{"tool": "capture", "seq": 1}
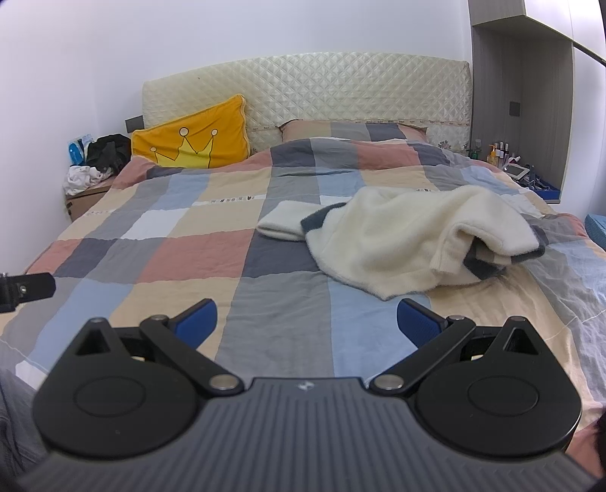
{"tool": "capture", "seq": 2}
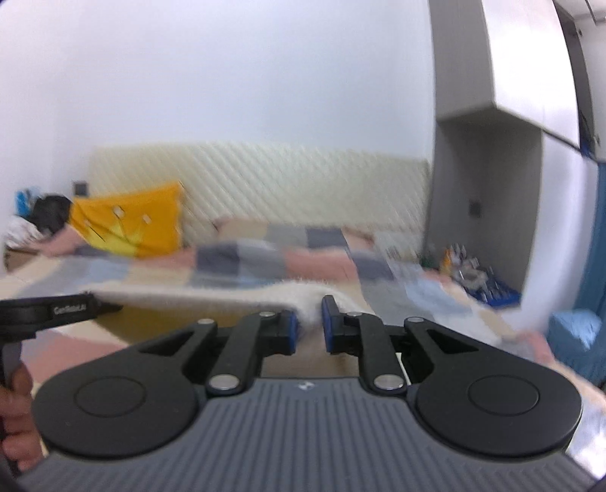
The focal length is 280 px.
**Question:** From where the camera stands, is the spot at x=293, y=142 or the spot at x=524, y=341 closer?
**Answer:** the spot at x=524, y=341

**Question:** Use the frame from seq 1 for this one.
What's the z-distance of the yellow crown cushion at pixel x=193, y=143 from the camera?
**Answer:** That's 116.3 cm.

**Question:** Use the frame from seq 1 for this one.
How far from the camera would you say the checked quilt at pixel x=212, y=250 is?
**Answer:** It's 58.1 cm away.

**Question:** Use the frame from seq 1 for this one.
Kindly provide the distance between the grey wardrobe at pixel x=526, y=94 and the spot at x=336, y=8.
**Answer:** That's roughly 116.3 cm.

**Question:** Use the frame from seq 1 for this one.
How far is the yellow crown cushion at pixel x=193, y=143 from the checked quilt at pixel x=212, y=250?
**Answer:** 80.3 cm

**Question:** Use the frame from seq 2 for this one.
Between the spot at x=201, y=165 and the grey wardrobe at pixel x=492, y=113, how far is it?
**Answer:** It comes to 131.3 cm.

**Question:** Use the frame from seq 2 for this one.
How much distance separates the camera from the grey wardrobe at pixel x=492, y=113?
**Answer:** 93.5 cm or so.

